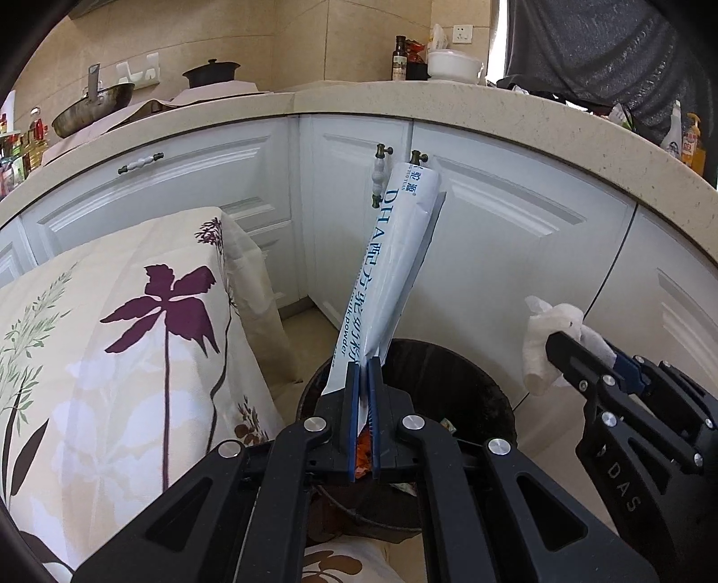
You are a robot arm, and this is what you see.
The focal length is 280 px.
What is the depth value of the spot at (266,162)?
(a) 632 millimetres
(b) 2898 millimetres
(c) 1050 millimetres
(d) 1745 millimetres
a
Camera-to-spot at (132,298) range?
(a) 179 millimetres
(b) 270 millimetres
a
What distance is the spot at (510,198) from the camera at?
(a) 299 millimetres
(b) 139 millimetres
a
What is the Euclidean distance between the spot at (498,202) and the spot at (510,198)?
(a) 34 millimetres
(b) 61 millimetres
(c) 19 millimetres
c
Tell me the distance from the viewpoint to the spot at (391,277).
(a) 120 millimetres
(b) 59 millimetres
a
